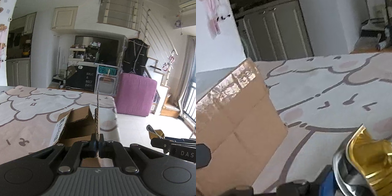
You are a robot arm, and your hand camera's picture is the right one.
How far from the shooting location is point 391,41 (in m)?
2.230

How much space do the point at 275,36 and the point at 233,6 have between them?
45.11 inches

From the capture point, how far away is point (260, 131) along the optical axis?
26.7 centimetres

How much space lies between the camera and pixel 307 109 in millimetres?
524

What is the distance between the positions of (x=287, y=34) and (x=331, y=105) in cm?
247.9

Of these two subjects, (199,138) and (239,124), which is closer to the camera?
(199,138)

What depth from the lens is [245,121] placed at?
0.256 meters

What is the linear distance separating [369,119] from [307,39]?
2404mm

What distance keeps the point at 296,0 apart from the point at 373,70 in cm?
220.6

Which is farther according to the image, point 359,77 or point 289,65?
point 289,65

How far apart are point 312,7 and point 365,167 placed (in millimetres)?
2529

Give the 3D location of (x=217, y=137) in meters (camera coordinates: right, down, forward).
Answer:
(-0.070, 0.034, 0.230)

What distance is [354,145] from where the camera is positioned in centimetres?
13.8

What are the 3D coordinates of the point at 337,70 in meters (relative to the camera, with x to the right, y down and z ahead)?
(0.110, -0.069, 0.661)

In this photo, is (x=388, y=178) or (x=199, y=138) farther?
(x=199, y=138)

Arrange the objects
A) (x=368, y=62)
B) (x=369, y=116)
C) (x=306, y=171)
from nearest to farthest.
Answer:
1. (x=306, y=171)
2. (x=369, y=116)
3. (x=368, y=62)

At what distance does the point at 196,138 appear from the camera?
0.213 metres

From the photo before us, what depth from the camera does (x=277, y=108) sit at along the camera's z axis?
22.82 inches

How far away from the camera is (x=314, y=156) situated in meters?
0.380

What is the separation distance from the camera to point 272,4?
2.809 m

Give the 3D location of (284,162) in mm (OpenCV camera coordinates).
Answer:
(-18, 96, 392)

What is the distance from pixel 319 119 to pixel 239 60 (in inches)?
50.33

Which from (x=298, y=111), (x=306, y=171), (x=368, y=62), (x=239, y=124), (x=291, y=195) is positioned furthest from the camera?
(x=368, y=62)
